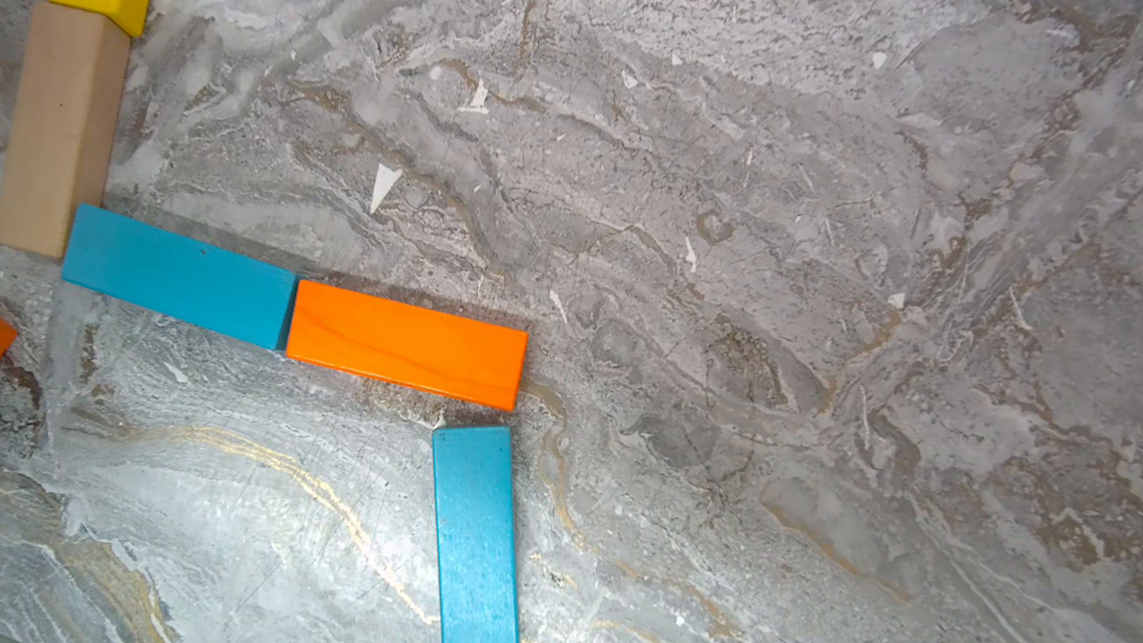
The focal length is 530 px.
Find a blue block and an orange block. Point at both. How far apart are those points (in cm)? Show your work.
Blue block: pixel (194, 282), depth ≈ 21.1 cm
Orange block: pixel (456, 357), depth ≈ 20.1 cm
Gap in the image plane ≈ 10.9 cm
Depth gap = 21.1 - 20.1 = 1.0 cm
Total distance = √(gap in the image plane² + depth gap²) = √(10.9² + 1.0²) = 10.9 cm
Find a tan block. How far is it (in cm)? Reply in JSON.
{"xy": [79, 46], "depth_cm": 20.9}
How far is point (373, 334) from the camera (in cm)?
20.3
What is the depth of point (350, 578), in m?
0.219
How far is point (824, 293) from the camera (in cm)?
20.7
